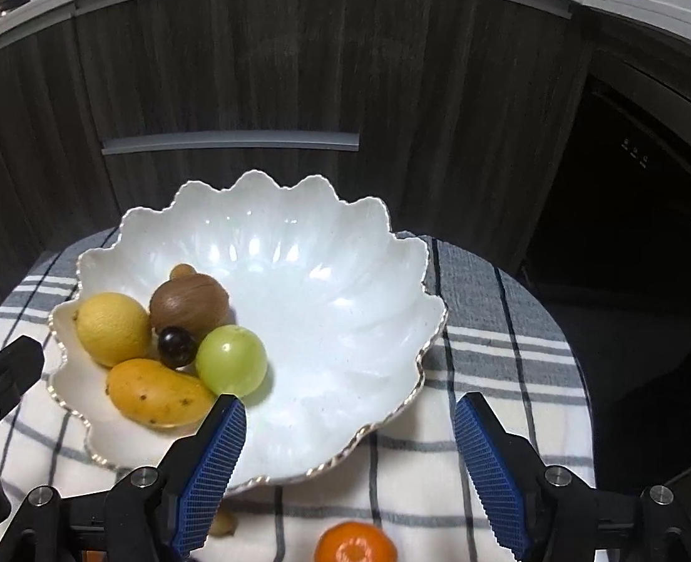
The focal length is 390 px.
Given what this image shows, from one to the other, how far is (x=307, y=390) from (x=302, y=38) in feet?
1.956

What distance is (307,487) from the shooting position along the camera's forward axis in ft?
0.733

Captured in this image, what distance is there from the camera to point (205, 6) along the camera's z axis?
20.85 inches

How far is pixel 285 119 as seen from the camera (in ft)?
2.286

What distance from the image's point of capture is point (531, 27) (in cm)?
51.9

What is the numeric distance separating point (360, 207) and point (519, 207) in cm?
60.2

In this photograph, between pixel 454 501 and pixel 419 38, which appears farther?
pixel 419 38

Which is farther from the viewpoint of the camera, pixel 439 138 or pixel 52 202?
pixel 52 202

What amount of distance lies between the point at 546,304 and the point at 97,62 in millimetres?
1071

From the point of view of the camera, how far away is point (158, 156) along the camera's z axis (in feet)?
2.454

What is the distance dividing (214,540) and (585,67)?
82.7cm

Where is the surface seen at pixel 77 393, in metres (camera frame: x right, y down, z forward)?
(-0.178, 0.072, 0.204)

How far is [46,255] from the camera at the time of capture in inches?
38.04

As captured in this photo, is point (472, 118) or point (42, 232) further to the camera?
point (42, 232)

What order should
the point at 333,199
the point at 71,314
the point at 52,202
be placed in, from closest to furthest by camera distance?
the point at 71,314
the point at 333,199
the point at 52,202

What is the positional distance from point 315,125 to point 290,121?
0.049 meters

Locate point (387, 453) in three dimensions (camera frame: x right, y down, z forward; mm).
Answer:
(28, 116, 241)

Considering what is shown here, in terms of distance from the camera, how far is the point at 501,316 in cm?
33.2

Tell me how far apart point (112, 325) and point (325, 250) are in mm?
191

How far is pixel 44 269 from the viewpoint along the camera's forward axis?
35.4 cm

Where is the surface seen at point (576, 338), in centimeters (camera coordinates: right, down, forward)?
(41.4, 10.0, 60.0)

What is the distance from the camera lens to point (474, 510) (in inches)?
8.28

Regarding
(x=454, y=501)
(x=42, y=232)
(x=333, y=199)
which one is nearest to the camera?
(x=454, y=501)
